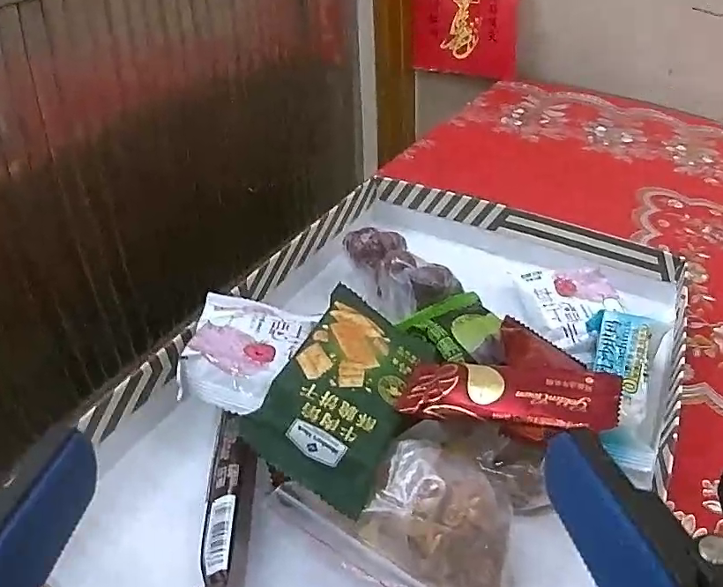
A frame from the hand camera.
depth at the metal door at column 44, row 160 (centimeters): 39.8
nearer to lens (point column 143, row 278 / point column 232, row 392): point column 232, row 392
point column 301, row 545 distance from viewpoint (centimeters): 19.9
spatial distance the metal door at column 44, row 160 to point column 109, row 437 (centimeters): 29.9
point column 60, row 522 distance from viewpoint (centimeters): 8.1
